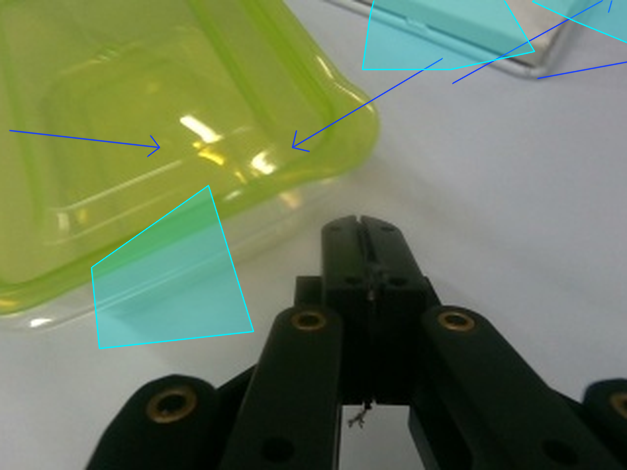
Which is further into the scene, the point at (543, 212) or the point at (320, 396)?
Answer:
point at (543, 212)
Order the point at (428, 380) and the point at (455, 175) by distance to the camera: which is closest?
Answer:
point at (428, 380)
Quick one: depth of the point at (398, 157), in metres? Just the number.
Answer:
0.164
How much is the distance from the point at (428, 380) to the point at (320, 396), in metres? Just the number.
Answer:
0.023
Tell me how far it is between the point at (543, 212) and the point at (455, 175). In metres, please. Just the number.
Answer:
0.033
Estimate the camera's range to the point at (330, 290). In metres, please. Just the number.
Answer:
0.078
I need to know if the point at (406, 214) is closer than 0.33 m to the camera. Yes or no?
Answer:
Yes.
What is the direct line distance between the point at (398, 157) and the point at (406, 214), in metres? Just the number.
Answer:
0.025
